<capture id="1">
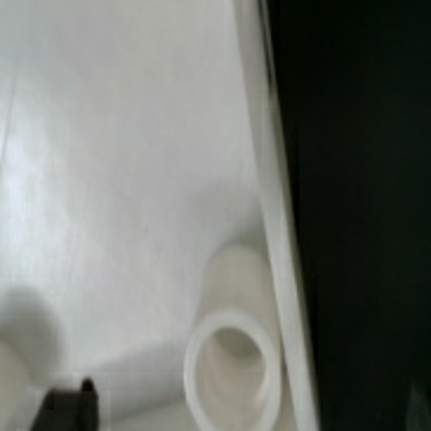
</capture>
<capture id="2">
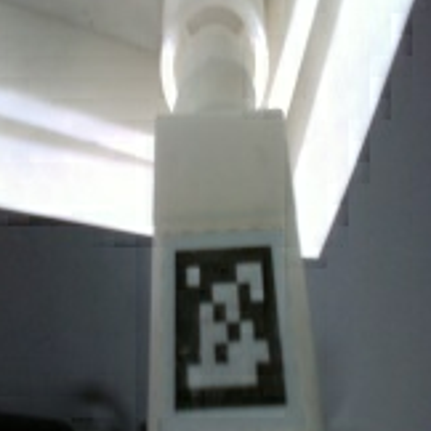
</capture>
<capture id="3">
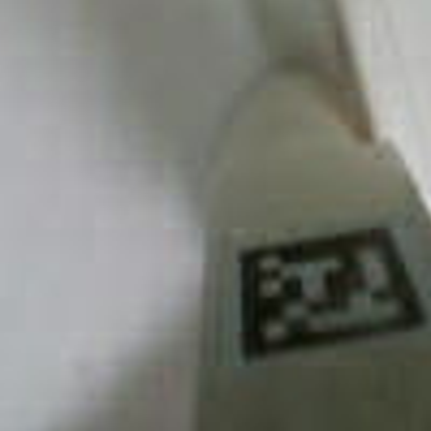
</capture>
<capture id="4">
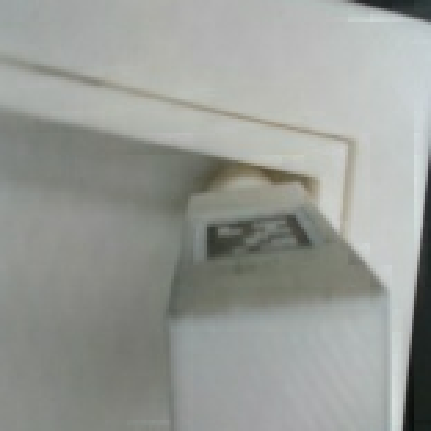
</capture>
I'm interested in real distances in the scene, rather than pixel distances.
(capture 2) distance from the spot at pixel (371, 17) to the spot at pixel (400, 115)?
7 cm
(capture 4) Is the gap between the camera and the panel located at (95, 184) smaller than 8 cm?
No.
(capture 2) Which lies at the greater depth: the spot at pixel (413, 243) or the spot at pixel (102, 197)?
Farther: the spot at pixel (413, 243)
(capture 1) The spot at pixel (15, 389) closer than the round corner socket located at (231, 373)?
No.
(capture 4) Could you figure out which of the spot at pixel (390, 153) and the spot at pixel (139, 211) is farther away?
The spot at pixel (139, 211), I'd say.
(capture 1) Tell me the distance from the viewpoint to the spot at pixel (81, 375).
Somewhere near 17 cm.
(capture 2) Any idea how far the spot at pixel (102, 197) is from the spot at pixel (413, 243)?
I'd say 15 cm.
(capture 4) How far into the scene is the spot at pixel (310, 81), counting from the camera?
Somewhere near 12 cm.
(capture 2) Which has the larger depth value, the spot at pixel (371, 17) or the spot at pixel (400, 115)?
Looks like the spot at pixel (400, 115).
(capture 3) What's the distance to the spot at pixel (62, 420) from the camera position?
Its depth is about 16 cm.
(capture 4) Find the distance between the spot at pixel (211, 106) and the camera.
It's roughly 12 cm from the lens.
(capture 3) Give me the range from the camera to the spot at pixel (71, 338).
16 cm or so.
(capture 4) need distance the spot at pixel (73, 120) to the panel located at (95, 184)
About 3 cm apart.
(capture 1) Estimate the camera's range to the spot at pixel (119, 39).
Its depth is about 13 cm.
